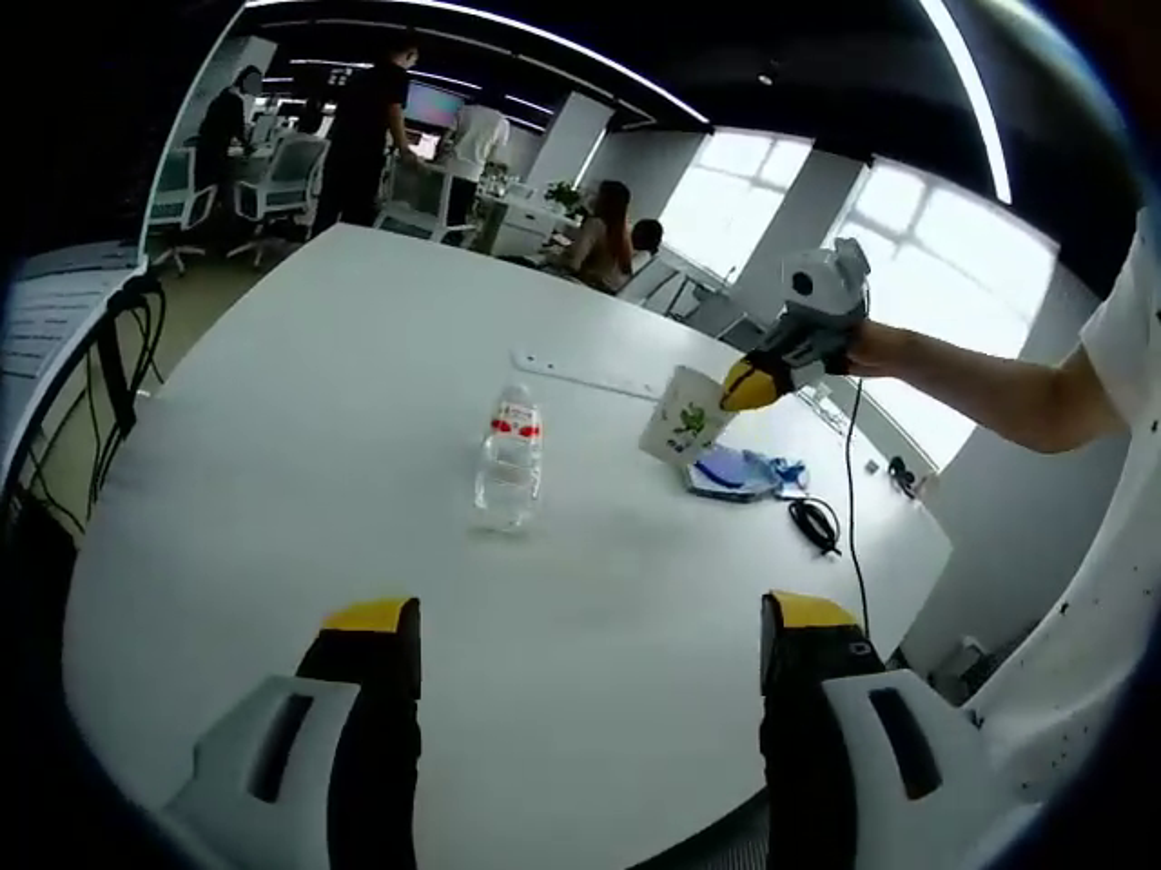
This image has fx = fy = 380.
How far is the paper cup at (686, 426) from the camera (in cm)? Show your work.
Physical size ≈ 8.3 cm
Opposite edges: (668, 461), (711, 380)
Size in the image = √((711 - 668)² + (461 - 380)²) = 92 px
Distance from the camera = focal length · physical size / size in the image = 380 · 8.3 / 92 = 34.3 cm
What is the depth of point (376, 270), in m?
0.605
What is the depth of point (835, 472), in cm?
89.5
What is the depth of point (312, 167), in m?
1.624
